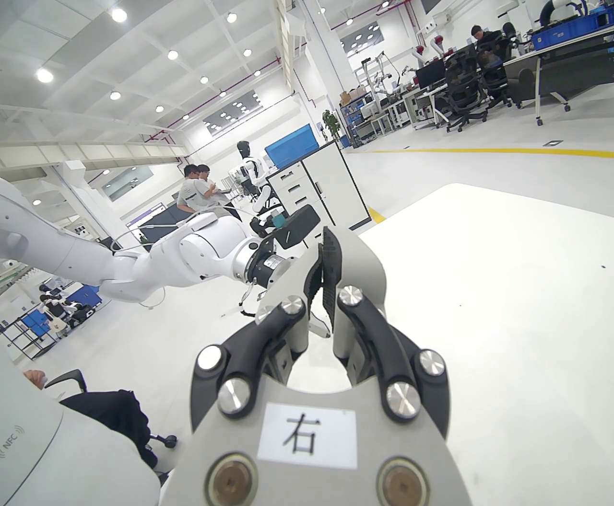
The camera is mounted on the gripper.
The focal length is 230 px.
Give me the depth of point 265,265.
0.36 metres
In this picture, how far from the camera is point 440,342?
0.27 metres
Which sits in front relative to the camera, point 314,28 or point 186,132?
point 314,28
